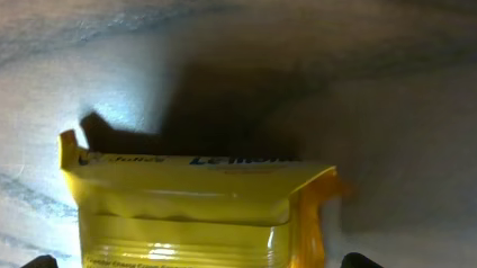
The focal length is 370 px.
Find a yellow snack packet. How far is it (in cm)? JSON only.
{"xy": [192, 242], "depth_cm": 8.7}
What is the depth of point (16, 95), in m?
0.111
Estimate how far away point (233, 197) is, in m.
0.084
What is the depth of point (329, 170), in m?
0.092
